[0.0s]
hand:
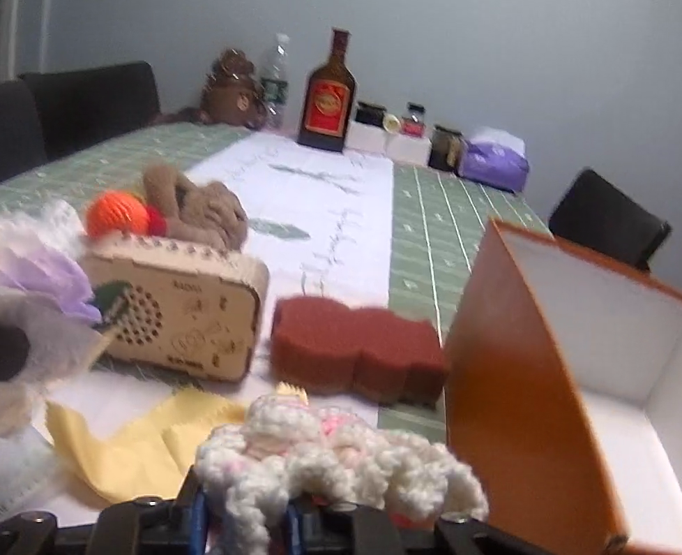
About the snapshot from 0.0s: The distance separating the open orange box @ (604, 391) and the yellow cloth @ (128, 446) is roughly 39.0 cm.
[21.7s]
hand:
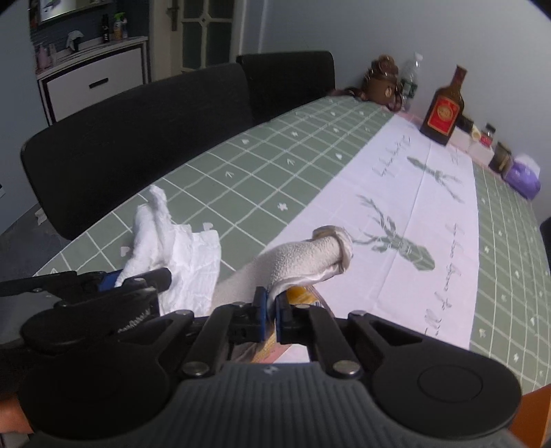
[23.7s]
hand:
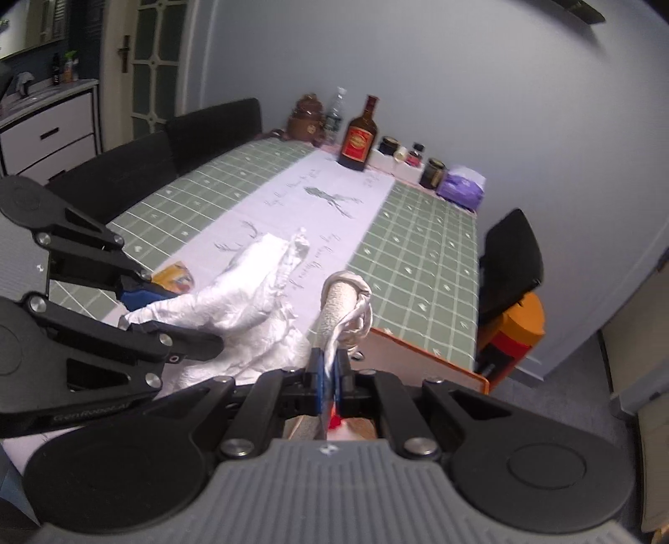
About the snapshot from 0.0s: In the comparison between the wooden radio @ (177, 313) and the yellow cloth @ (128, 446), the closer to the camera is the yellow cloth.
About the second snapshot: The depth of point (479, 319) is 26.1 cm.
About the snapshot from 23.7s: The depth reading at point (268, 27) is 86.6 cm.
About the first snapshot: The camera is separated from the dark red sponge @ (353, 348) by 32.6 cm.
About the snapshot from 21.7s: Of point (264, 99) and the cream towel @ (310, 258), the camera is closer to the cream towel @ (310, 258).
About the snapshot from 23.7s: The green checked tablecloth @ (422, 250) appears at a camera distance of 74.2 cm.
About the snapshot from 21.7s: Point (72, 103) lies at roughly 104.6 cm from the camera.
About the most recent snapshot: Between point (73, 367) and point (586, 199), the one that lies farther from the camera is point (586, 199).
